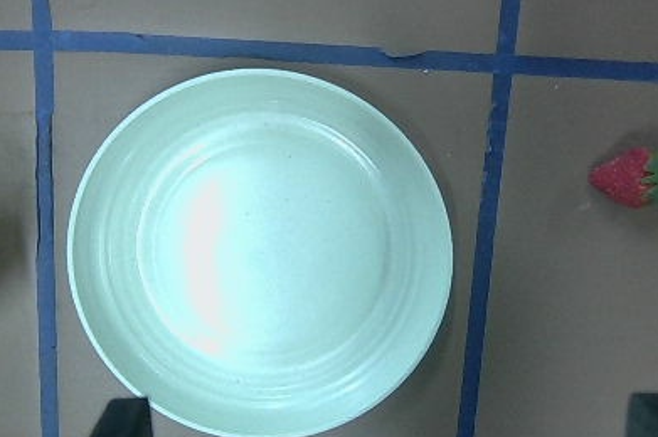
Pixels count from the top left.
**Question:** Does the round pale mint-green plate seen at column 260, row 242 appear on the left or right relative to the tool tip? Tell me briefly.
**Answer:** Confirmed: left.

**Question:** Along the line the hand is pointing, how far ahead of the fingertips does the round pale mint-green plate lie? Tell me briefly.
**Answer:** 10.3 inches or so.

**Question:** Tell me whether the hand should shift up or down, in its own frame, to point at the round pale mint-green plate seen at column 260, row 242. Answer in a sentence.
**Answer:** Move the gripper down.

